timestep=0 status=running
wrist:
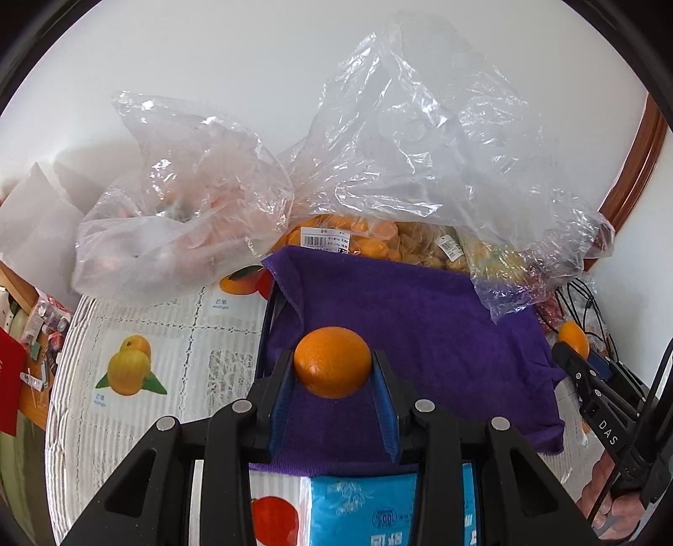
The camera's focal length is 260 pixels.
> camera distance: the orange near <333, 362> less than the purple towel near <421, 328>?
yep
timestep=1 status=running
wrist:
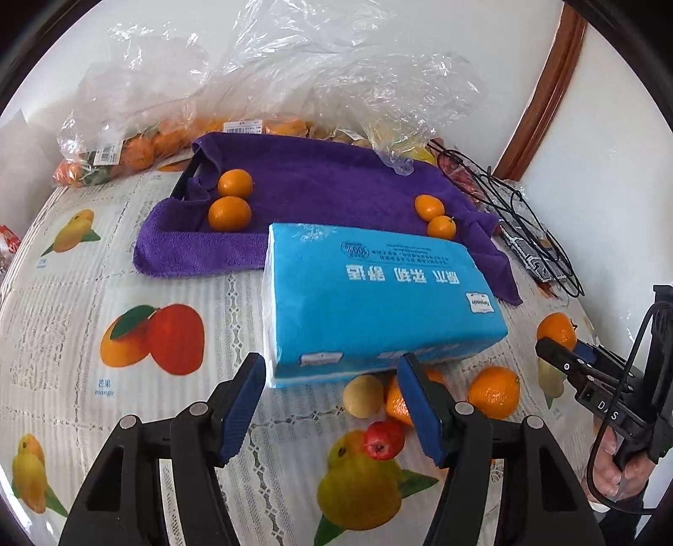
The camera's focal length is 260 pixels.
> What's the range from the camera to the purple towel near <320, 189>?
10.9 inches
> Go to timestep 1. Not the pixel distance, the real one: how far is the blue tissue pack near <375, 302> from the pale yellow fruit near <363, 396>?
2.1 inches
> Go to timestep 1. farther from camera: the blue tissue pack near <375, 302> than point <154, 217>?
nope
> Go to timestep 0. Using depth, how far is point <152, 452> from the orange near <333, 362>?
3.1 inches
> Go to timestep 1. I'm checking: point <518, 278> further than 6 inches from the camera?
yep
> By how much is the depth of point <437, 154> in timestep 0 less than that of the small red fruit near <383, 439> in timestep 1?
1.1 inches
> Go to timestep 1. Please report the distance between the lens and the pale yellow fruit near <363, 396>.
5.3 inches
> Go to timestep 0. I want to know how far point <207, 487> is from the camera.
1.7 inches
